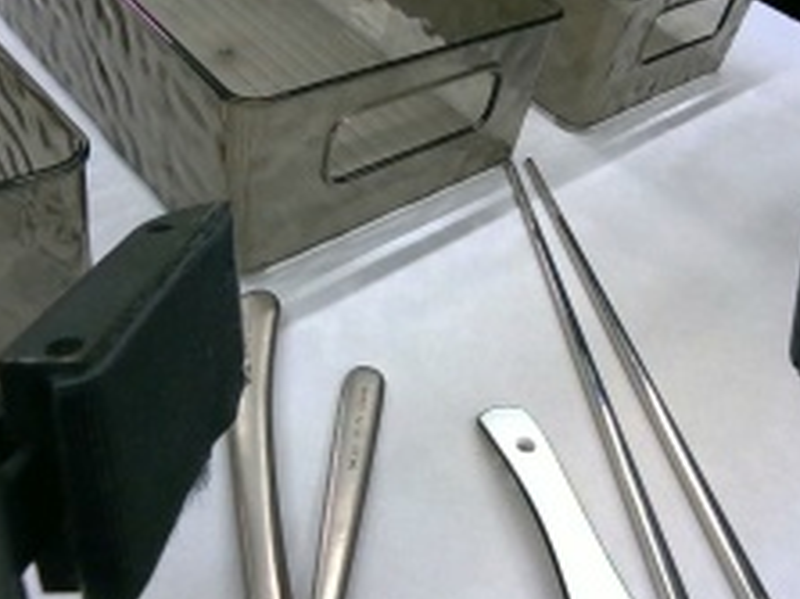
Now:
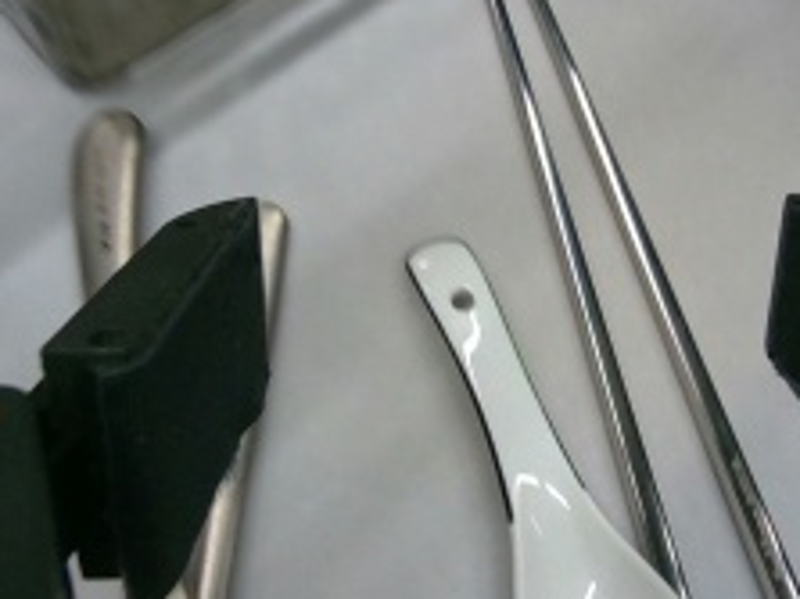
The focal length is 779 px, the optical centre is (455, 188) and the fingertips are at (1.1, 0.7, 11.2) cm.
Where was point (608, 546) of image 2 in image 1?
out of view
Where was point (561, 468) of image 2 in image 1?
[615, 587]
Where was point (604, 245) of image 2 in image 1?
[637, 425]
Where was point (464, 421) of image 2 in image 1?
[529, 544]
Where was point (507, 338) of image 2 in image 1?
[563, 476]
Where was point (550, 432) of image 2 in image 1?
[604, 555]
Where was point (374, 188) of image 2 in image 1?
[452, 365]
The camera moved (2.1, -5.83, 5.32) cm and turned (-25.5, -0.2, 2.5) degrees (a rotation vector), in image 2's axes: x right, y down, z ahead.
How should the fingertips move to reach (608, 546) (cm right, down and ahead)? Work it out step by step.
In image 1: out of view, so can't triangulate
Depth by eye ~ 17.4 cm
Right of the camera = (x - centre x) * depth / focal length = (608 - 455) * 17.4 / 779 = 3.4 cm
Down from the camera = (y - centre y) * depth / focal length = (546 - 188) * 17.4 / 779 = 8.0 cm
Offset = (right, down, depth) - fingertips = (3.4, 8.0, 17.4) - (1.1, 0.7, 11.2) = (2.3, 7.3, 6.2) cm
Between the fingers? no
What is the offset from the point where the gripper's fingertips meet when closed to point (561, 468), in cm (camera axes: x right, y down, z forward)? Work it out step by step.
In image 1: (615, 587)
Lens distortion: small
With the camera's turn undone = (615, 587) rotated by (25.5, 0.2, -2.5) degrees = (609, 204)
Parallax in y = 204 - 468 = -264 px
Pixels from centre = 204 - 188 = 16 px
Depth = (focal length * move down - pixels from centre * move ahead) / parallax = (779 * (-5.83) - 16 * 5.32) / (-264) = (-4541.57 - 85.12) / (-264) = -4626.69 / (-264) = 17.5 cm
Right of the camera = (x - centre x) * depth / focal length = (561 - 455) * 17.5 / 779 = 2.4 cm
Down from the camera = (y - centre y) * depth / focal length = (468 - 188) * 17.5 / 779 = 6.3 cm
Offset = (right, down, depth) - fingertips = (2.4, 6.3, 17.5) - (1.1, 0.7, 11.2) = (1.3, 5.6, 6.3) cm
Between the fingers? no
